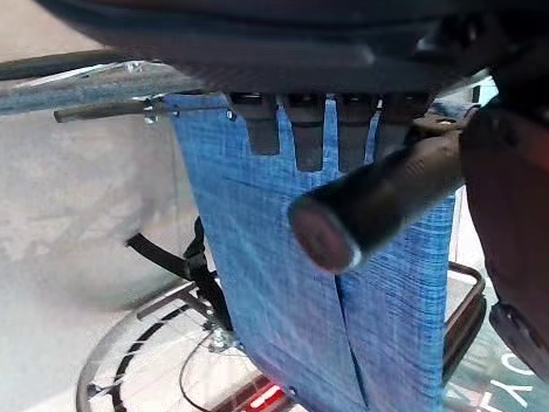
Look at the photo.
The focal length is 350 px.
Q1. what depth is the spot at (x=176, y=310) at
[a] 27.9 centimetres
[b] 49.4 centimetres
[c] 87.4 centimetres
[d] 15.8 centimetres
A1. c

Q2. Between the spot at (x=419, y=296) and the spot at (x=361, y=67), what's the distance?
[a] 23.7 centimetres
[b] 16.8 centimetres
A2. a

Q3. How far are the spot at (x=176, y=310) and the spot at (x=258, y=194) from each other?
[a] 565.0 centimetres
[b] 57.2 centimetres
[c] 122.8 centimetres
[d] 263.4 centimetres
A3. b

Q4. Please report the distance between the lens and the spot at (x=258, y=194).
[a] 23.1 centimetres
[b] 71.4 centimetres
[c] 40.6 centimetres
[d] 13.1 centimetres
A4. c

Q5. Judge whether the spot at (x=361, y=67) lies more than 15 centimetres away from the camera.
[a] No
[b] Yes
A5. a

